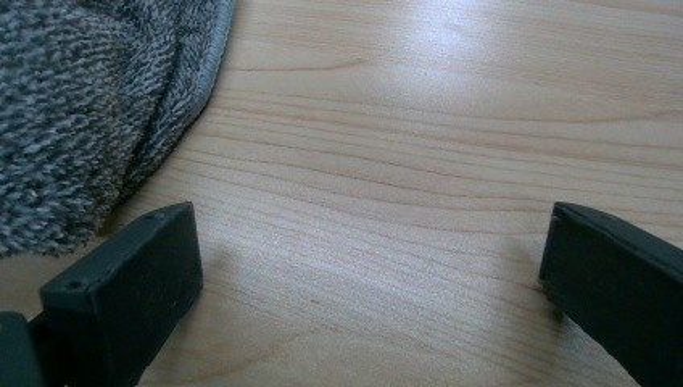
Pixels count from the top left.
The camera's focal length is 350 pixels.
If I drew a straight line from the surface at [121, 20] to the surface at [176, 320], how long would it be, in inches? 4.0 inches
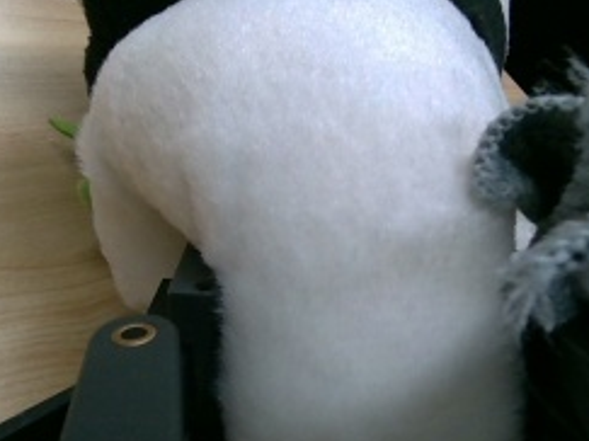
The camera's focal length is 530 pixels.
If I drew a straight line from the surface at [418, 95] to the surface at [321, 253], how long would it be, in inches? 1.1 inches
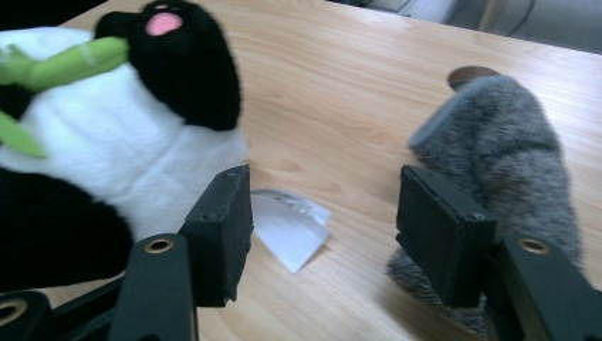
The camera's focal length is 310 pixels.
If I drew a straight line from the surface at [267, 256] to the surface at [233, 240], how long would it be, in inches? 4.9 inches
